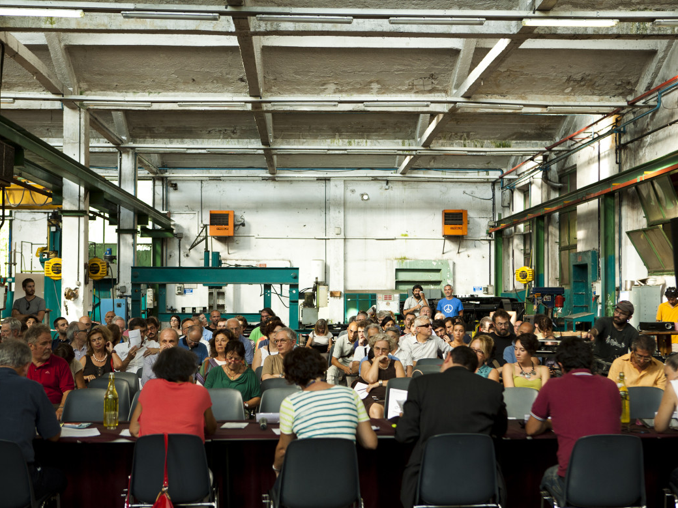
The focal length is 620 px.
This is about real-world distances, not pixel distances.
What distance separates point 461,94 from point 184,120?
620cm

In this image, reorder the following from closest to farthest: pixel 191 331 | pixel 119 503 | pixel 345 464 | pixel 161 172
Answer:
pixel 345 464 → pixel 119 503 → pixel 191 331 → pixel 161 172

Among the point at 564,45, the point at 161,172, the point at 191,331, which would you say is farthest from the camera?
the point at 161,172

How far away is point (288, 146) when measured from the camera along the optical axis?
44.4ft

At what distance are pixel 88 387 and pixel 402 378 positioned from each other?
2.60 meters

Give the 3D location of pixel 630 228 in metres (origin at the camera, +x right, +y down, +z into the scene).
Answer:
(5.14, -0.46, 10.97)

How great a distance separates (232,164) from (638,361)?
13.3 metres

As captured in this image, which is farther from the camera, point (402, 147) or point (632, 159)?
point (402, 147)

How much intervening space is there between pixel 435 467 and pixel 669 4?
7806 mm

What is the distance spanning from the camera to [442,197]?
57.0ft

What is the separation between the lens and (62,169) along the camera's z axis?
28.9ft

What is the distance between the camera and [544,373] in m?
5.09

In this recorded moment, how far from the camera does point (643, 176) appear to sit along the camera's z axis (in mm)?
9626

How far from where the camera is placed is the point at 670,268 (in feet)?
31.9

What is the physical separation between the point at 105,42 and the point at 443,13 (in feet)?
17.7

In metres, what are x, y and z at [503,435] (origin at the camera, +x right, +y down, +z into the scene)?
(0.90, 0.99, 3.39)

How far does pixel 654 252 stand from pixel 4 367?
9836 millimetres

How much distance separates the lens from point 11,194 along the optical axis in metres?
13.4

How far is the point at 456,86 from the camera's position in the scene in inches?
400

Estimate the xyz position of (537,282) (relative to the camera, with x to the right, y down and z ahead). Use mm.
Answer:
(4888, 698, 15253)

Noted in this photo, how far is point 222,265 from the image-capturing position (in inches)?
666

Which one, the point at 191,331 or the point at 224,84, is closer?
the point at 191,331
